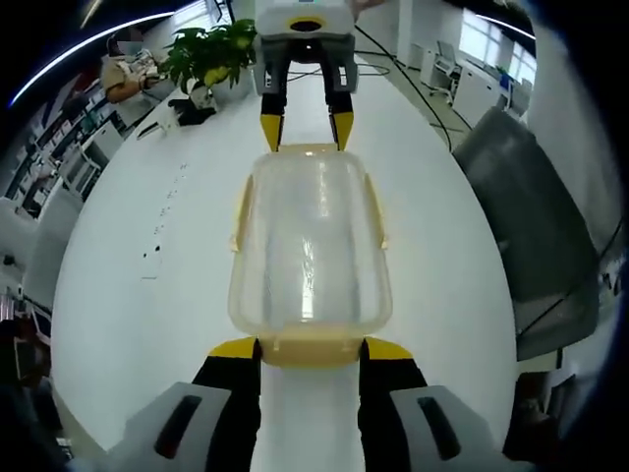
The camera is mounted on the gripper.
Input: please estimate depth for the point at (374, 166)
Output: 13.0 inches.
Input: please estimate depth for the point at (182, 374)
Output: 7.7 inches.
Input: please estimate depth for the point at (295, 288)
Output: 7.6 inches.
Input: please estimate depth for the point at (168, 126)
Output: 17.8 inches.
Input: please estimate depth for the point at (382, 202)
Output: 11.6 inches.
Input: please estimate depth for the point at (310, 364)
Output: 4.3 inches.
